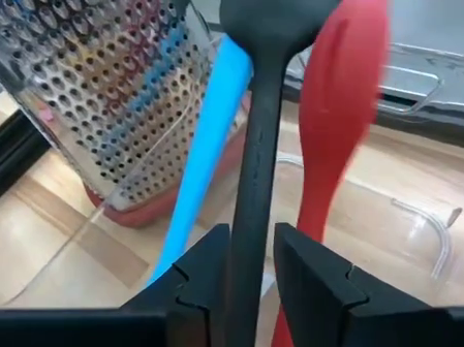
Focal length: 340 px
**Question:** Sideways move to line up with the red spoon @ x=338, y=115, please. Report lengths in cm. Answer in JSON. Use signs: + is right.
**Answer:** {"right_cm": 4.2}

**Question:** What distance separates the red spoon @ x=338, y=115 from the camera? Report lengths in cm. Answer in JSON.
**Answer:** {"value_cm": 15.8}

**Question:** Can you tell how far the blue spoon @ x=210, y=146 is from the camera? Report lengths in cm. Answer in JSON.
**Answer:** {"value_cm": 18.5}

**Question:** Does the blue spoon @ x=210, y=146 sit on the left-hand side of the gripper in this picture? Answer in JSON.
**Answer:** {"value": true}

